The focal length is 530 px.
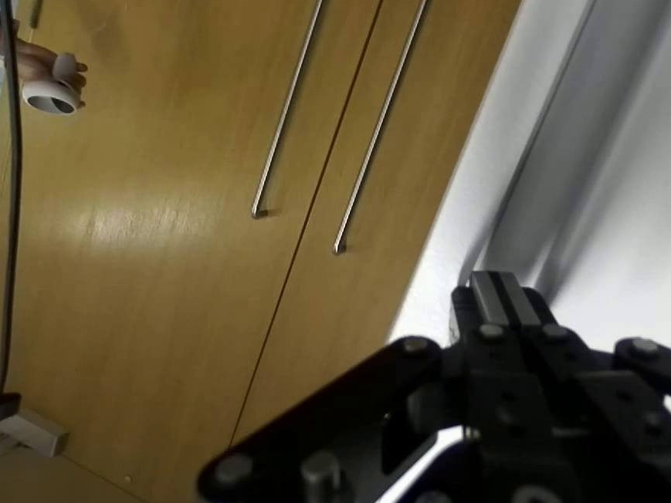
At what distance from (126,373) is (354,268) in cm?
70.2

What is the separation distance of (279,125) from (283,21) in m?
0.221

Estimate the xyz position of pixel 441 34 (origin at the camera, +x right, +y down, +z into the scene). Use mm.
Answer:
(214, -439, 1041)

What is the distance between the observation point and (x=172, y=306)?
1.369m

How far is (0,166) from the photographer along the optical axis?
1.482 metres

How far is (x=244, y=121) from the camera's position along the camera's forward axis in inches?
47.93

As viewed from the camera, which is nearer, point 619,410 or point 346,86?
point 619,410

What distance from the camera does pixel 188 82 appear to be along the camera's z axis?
1249 mm

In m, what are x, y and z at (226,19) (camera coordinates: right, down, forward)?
(-0.238, -0.515, 1.191)

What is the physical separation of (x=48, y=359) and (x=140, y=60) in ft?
2.793

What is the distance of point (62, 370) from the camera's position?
1.530 meters

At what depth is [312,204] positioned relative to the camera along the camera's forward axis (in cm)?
119.5

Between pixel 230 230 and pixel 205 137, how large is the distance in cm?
22.2

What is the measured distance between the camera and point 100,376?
148.7 centimetres

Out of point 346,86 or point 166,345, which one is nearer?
point 346,86

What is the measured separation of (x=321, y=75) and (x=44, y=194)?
0.817 m

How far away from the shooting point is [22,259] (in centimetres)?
151.0

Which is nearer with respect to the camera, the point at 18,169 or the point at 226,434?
the point at 18,169

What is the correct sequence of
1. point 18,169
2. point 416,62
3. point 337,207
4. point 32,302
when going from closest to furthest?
point 18,169, point 416,62, point 337,207, point 32,302

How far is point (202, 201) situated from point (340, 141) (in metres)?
0.374

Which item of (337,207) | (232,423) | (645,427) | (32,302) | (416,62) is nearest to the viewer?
(645,427)

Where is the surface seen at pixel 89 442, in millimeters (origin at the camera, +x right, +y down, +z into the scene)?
(-668, 524, 1539)

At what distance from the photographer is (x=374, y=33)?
1083mm
